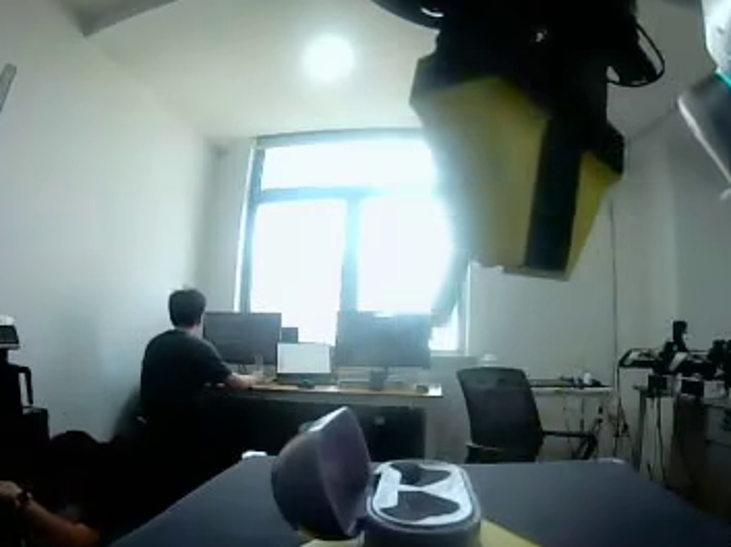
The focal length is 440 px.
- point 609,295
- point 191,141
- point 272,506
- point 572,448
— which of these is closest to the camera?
point 272,506

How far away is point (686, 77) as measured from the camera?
1961 mm

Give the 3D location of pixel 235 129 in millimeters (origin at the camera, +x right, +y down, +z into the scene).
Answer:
(-1027, -1153, 3201)

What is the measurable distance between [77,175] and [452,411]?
252.3cm

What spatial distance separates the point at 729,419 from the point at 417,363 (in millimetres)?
1728

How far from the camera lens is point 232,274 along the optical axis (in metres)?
3.223

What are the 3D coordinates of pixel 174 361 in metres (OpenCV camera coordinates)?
(-0.931, 0.386, 1.944)

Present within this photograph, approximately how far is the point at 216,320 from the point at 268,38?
5.817ft

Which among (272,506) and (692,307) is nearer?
(272,506)

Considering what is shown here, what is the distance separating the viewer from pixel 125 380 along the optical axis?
2.274 metres

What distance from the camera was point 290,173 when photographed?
10.998 feet

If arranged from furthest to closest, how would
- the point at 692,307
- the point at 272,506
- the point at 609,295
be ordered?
1. the point at 609,295
2. the point at 692,307
3. the point at 272,506

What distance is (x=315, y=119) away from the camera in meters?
3.103

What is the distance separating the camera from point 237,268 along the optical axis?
3226 millimetres

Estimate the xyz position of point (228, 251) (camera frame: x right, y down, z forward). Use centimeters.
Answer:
(-105.3, -19.5, 326.7)

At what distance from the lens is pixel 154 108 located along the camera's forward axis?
2.565m

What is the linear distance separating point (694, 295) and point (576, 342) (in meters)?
0.946

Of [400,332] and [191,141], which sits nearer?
[400,332]

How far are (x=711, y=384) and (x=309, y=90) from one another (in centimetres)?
288.7

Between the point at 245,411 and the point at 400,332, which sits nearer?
the point at 245,411

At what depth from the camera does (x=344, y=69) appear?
8.302 feet

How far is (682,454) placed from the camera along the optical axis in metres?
1.672

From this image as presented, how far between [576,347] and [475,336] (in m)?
0.727
